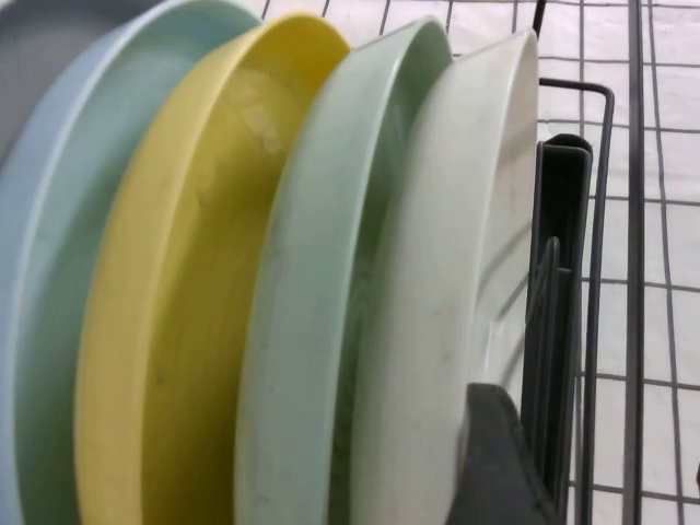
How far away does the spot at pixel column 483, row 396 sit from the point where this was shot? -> roughly 0.107 m
